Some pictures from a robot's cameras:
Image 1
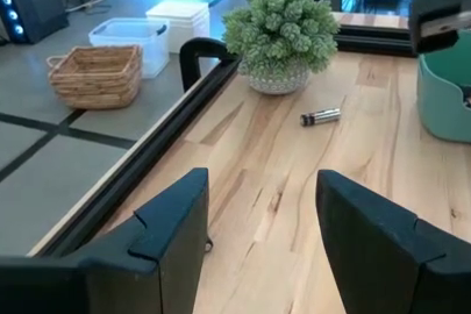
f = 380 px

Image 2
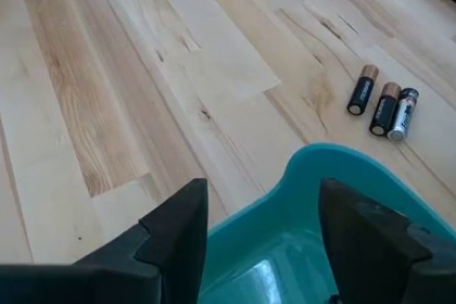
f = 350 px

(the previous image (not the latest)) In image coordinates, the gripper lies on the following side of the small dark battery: left.
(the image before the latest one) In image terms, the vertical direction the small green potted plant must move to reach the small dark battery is down.
